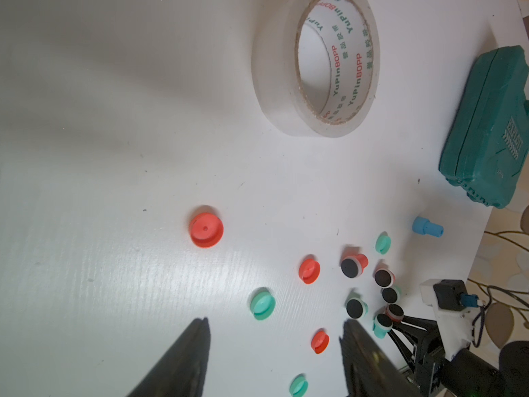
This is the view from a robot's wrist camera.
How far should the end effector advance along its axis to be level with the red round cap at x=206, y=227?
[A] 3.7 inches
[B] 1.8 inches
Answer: [A] 3.7 inches
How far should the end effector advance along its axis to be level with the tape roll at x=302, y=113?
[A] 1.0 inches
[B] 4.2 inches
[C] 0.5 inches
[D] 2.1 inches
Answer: [B] 4.2 inches
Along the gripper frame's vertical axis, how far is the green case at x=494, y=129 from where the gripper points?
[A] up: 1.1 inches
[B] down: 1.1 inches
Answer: [A] up: 1.1 inches
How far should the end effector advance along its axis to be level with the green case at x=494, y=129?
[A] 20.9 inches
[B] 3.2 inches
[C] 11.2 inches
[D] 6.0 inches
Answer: [C] 11.2 inches
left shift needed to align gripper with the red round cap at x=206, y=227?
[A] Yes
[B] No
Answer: [A] Yes
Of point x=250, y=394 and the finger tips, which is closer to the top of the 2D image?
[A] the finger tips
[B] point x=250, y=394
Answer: [A] the finger tips
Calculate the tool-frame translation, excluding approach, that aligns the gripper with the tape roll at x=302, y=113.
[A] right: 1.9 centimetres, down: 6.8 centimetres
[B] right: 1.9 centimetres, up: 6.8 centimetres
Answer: [B] right: 1.9 centimetres, up: 6.8 centimetres
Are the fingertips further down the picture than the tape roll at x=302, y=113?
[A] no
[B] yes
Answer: [B] yes
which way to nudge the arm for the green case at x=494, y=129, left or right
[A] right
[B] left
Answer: [A] right
